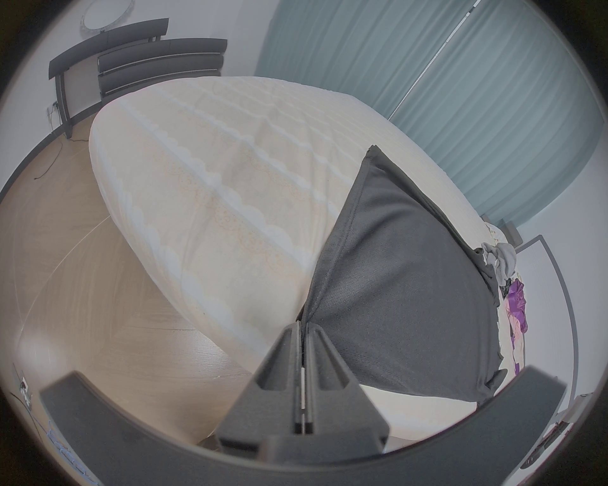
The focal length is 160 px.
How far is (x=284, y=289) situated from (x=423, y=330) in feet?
0.518

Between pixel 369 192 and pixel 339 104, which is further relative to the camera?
pixel 339 104

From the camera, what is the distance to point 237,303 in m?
0.108

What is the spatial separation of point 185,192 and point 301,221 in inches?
4.40

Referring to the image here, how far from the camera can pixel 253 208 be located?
14.3 centimetres

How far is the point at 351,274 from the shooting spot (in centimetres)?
14.3

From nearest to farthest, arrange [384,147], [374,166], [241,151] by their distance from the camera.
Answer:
[241,151], [374,166], [384,147]

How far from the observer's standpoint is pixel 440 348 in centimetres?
13.8

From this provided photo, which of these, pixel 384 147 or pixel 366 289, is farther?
pixel 384 147

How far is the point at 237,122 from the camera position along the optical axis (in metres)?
0.200

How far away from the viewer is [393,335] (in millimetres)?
128

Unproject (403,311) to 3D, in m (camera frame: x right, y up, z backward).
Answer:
(0.101, -0.070, -0.144)

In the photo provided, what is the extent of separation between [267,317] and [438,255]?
264 millimetres

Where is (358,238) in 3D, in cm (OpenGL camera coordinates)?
(5.6, 0.4, -16.3)

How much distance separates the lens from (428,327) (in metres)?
0.145

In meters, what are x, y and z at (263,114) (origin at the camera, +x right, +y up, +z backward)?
(-0.071, 0.230, -0.242)

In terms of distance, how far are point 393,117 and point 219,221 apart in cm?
171.1

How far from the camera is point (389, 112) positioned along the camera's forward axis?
1.107 meters

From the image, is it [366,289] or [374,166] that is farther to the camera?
[374,166]

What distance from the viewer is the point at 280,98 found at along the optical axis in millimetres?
319

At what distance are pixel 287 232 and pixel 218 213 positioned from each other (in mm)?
62

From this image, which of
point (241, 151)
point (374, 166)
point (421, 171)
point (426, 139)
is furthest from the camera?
point (426, 139)

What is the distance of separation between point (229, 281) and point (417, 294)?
7.62 inches
